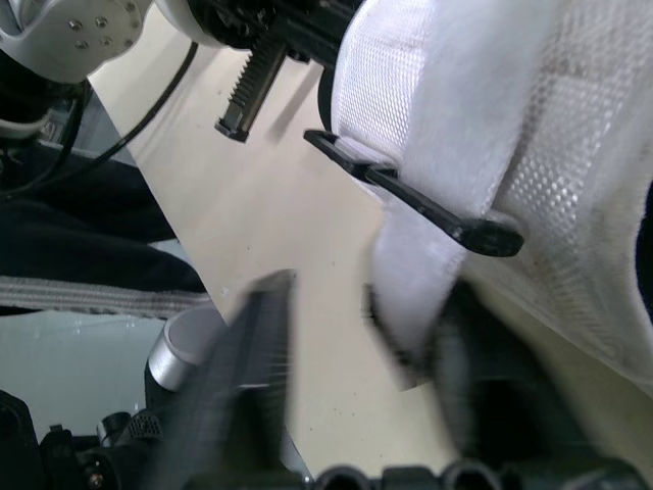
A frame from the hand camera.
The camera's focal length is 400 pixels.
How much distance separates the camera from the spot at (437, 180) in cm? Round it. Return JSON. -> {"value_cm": 7}
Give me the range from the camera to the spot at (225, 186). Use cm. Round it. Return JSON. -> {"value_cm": 23}
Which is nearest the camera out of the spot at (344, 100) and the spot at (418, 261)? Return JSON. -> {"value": "spot at (418, 261)"}
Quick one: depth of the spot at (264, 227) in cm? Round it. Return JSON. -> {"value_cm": 20}
